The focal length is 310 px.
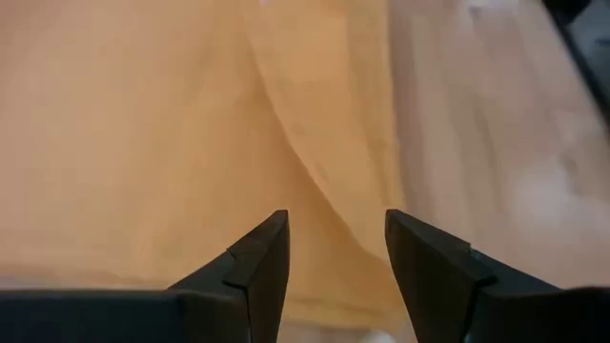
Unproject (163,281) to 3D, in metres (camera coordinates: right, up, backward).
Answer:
(-0.077, -0.057, -0.165)

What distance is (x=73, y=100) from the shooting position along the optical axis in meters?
0.213

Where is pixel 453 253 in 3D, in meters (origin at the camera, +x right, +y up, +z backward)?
(0.034, -0.018, -0.071)

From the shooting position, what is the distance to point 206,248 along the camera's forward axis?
6.93 inches

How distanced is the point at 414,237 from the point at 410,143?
16.0cm

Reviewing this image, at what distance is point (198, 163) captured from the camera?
20.1 cm

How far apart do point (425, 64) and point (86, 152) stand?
27.4 centimetres

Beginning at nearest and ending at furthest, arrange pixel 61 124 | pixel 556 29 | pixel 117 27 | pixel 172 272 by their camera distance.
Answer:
pixel 172 272 → pixel 61 124 → pixel 117 27 → pixel 556 29

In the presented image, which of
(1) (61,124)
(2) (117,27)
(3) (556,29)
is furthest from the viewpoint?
(3) (556,29)

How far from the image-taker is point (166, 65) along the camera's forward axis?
0.783 feet

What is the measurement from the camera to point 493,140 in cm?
24.2

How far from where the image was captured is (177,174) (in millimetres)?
195

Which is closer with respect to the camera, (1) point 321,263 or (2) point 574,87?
(1) point 321,263

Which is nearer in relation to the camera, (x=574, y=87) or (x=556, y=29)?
(x=574, y=87)

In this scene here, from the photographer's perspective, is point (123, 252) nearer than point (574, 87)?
Yes

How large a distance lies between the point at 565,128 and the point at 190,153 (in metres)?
0.303

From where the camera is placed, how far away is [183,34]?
257 mm

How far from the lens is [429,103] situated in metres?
0.253

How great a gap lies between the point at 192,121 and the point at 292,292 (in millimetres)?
133

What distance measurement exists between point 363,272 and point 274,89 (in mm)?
149

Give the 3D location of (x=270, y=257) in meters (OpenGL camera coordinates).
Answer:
(-0.009, -0.020, -0.077)

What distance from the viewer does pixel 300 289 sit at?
17.1 cm
